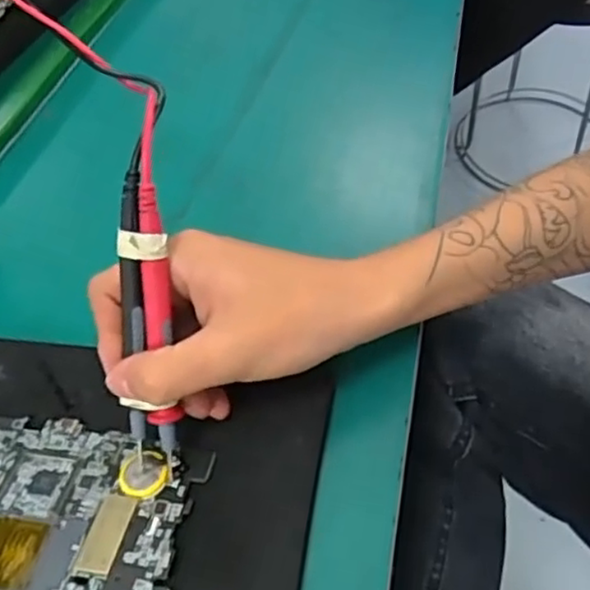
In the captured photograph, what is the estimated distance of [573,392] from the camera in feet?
1.313

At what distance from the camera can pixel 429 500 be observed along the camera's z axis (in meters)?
0.398

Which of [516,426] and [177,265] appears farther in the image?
[516,426]

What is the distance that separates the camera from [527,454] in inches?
16.19

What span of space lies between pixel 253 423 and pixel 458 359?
0.141 m

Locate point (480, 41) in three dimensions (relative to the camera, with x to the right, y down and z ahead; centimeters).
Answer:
(32.1, -43.7, 102.8)

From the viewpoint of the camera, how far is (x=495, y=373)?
15.87 inches

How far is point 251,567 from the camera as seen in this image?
0.292 metres

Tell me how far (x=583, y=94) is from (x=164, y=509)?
1562 millimetres

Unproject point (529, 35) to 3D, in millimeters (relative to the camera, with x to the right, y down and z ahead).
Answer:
(405, -446, 1014)

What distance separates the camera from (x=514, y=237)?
0.315 metres

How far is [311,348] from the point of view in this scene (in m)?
0.286

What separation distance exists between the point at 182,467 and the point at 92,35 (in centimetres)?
39.1

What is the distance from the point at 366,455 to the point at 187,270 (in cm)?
12.1

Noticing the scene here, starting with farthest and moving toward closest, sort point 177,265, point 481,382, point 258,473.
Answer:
point 481,382, point 258,473, point 177,265

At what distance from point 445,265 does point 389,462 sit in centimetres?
9.4

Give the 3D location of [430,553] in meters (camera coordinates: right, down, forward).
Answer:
(0.081, 0.143, 0.396)

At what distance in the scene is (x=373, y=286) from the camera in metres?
0.291

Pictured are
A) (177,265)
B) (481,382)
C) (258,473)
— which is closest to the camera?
(177,265)

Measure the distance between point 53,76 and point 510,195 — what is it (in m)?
0.335

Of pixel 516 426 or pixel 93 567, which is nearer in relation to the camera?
pixel 93 567

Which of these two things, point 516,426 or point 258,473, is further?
point 516,426

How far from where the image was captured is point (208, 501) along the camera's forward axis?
305 millimetres
